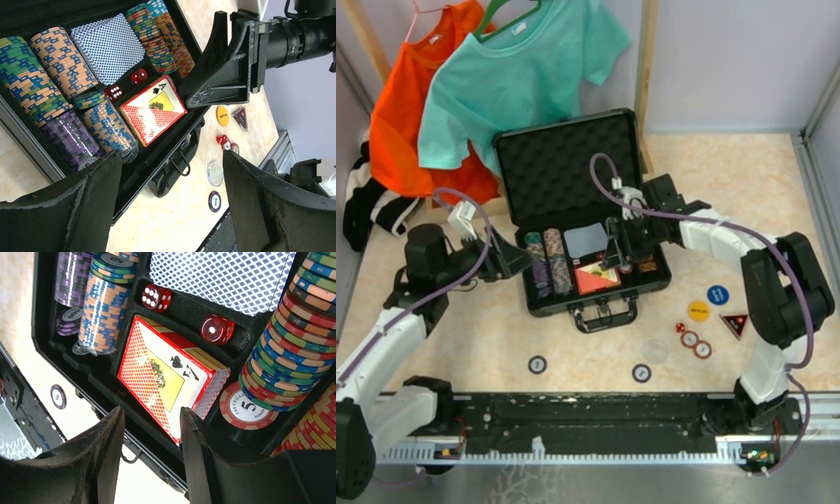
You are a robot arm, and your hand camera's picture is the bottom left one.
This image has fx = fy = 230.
How far must the arm move sideways so the gripper is aligned with the blue-backed deck seen at (230, 275)? Tell me briefly.
Answer:
Probably 48 millimeters right.
Q: how far are the fingertips from the card box seen at (162, 378)? Tell me briefly.
Answer:
About 36 millimeters from the card box seen at (162, 378).
Ignoring left-right and up-down, how far ahead of the fingers along the approach axis is the blue-backed deck seen at (230, 275)? Answer in a sentence.
Answer:
That'd be 58 millimeters.
